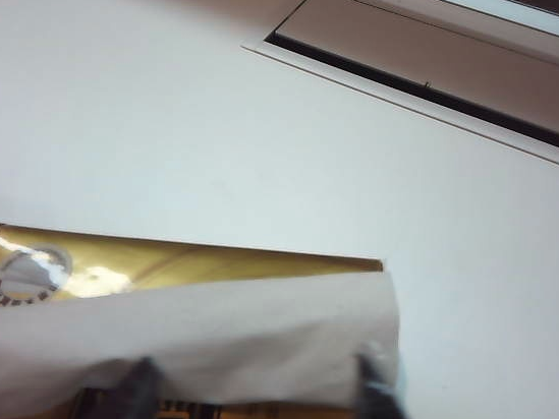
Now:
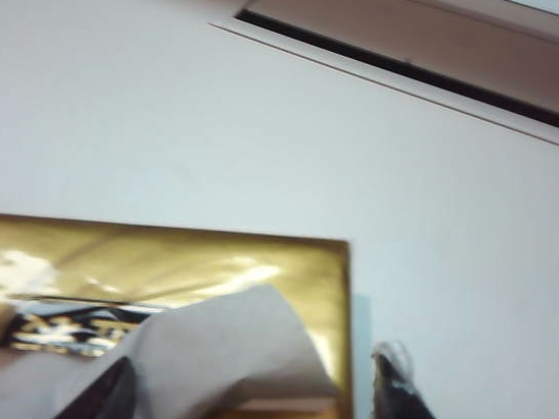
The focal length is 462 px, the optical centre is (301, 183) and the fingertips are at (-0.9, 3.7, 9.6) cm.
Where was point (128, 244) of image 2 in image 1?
[192, 261]
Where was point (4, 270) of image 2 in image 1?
[90, 284]
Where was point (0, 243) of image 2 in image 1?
[85, 260]
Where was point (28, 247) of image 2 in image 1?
[109, 264]
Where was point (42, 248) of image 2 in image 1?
[122, 265]
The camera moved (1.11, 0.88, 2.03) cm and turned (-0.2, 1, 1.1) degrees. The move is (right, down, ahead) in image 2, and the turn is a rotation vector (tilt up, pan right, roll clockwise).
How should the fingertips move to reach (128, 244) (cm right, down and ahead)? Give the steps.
Same point in image 1: (192, 261)
Lens distortion: small
Corrected for the turn = (192, 261) rotated by (0.2, -1, -1.1) degrees = (185, 262)
Disparity in x = 185 − 128 = 57 px
Pixels from centre = 185 − 301 = -116 px
Depth = (focal length × move right − pixels from centre × move ahead) / disparity = (462 × 1.11 − (-116) × 2.03) / 57 = (512.82 − (-235.48)) / 57 = 748.3 / 57 = 13.1 cm
Right of the camera = (x − centre x) × depth / focal length = (128 − 301) × 13.1 / 462 = -4.9 cm
Down from the camera = (y − centre y) × depth / focal length = (244 − 183) × 13.1 / 462 = 1.7 cm
Offset = (right, down, depth) − fingertips = (-4.9, 1.7, 13.1) − (-0.9, 3.7, 9.6) = (-4.0, -2.0, 3.5) cm
If I closed now, would that point be between the fingertips? no
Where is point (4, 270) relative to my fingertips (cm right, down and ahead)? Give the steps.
Same point in image 1: (90, 284)
Lens distortion: small
Corrected for the turn = (90, 284) rotated by (0.2, -1, -1.1) degrees = (82, 287)
Disparity in x = 82 − 4 = 78 px
Pixels from centre = 82 − 301 = -219 px
Depth = (focal length × move right − pixels from centre × move ahead) / disparity = (462 × 1.11 − (-219) × 2.03) / 78 = (512.82 − (-444.57)) / 78 = 957.39 / 78 = 12.3 cm
Right of the camera = (x − centre x) × depth / focal length = (4 − 301) × 12.3 / 462 = -7.9 cm
Down from the camera = (y − centre y) × depth / focal length = (270 − 183) × 12.3 / 462 = 2.3 cm
Offset = (right, down, depth) − fingertips = (-7.9, 2.3, 12.3) − (-0.9, 3.7, 9.6) = (-7.0, -1.4, 2.7) cm
If I closed now, would that point be between the fingertips? no
